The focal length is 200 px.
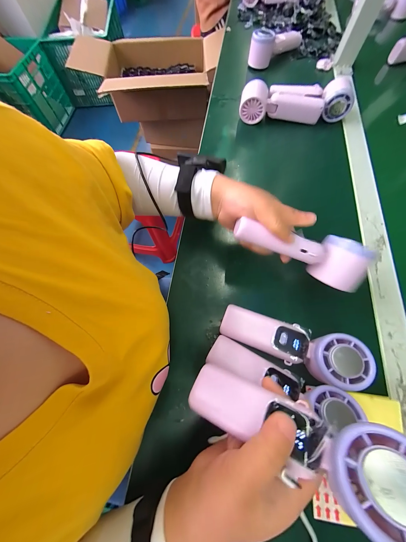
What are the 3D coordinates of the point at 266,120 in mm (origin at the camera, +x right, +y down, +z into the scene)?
(142, -336, 437)

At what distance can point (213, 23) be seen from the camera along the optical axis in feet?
3.223

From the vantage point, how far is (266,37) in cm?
46.4

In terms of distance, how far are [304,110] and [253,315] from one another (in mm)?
439

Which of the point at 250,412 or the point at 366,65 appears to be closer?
the point at 250,412

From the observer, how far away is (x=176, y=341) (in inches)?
11.07

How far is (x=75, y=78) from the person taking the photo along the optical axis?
157.2 cm

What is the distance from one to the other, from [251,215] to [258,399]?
0.596 feet

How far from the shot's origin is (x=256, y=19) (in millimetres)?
586

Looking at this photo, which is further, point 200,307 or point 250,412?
point 200,307

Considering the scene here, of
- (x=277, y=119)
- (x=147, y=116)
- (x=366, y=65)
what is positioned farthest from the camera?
(x=147, y=116)

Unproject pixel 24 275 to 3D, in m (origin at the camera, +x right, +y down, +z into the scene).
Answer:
(-0.122, 0.003, 0.134)

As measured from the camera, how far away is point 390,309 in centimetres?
27.8

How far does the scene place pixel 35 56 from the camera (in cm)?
134.1

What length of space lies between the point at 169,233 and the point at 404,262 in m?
1.045

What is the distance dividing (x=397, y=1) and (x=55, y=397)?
1.190m

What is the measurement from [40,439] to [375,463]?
0.213 meters

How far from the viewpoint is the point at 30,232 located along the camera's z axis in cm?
13.9

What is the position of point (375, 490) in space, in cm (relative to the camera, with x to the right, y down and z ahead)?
(9.6, 12.2, 10.9)

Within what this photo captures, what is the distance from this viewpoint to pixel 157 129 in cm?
112.4

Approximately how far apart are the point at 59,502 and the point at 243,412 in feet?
0.451

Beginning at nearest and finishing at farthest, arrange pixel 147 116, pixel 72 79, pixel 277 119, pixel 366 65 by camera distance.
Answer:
pixel 277 119 → pixel 366 65 → pixel 147 116 → pixel 72 79

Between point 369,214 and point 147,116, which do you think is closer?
point 369,214
